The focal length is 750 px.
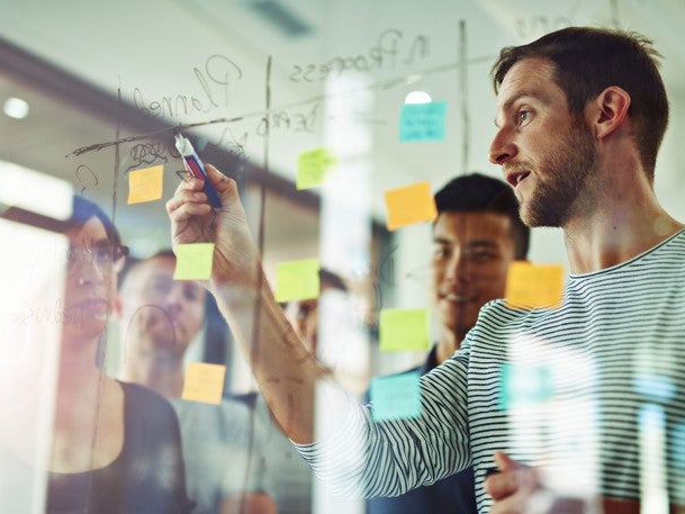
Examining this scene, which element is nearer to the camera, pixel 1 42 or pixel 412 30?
pixel 412 30

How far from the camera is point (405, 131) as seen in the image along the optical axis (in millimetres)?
1179

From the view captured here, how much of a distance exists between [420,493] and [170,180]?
673 mm

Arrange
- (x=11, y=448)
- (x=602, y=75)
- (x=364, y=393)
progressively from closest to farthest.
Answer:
(x=602, y=75) → (x=364, y=393) → (x=11, y=448)

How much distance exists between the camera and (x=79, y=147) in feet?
4.75

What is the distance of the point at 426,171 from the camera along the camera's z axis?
1.17m

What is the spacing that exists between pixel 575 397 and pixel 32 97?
3.97ft

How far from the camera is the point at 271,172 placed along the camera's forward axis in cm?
128

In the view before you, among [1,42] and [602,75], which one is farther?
[1,42]

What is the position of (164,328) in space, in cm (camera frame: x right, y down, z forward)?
(-32, 13, 137)

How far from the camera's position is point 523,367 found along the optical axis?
989 mm

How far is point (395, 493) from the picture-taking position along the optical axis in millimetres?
1047

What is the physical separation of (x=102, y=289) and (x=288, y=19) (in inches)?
23.8

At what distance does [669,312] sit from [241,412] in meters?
0.72

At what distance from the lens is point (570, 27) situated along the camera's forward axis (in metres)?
1.03

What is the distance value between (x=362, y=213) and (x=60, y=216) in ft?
2.07

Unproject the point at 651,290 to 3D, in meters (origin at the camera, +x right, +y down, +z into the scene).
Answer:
(0.37, 0.04, 0.88)

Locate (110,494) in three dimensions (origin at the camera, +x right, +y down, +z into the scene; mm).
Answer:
(-405, 415, 1318)

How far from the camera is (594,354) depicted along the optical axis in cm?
90

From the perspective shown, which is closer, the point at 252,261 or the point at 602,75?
the point at 602,75

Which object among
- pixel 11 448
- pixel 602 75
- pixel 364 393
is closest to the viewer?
pixel 602 75

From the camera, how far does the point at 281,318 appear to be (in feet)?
3.87

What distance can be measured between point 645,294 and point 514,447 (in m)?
0.26
